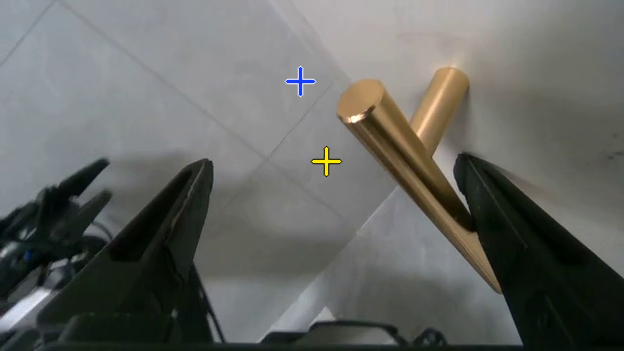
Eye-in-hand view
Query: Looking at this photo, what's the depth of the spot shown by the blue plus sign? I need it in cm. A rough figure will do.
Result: 60 cm.
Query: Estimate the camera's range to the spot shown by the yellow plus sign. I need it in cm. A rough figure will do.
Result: 72 cm.
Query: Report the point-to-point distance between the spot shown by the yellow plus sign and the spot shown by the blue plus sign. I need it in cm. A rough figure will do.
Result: 20 cm.
